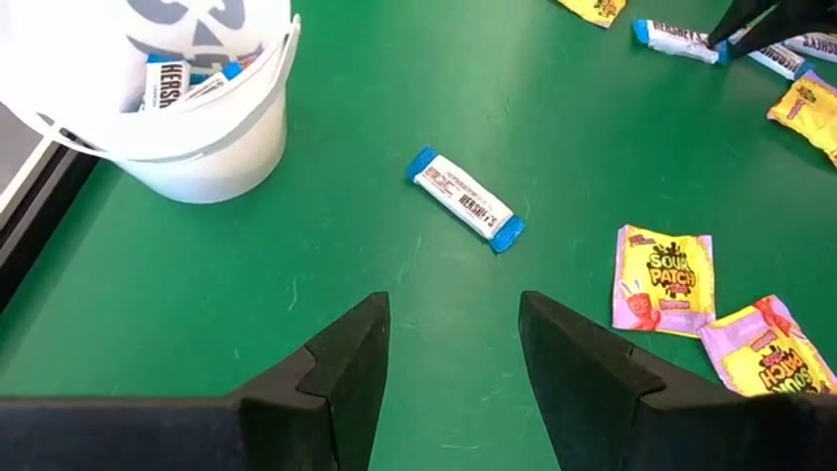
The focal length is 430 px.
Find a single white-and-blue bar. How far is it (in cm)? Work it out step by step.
Position in the image: (467, 200)
Edge pixels: (416, 157), (515, 240)
Size in pixels = sqrt((515 - 416)^2 + (240 - 157)^2) = 129 px
Actual size ≈ 9.6 cm
Distance from the camera = focal length * actual size / size in pixels = 430 * 9.6 / 129 = 32.0 cm
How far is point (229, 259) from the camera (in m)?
0.282
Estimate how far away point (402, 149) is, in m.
0.330
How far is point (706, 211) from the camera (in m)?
0.342
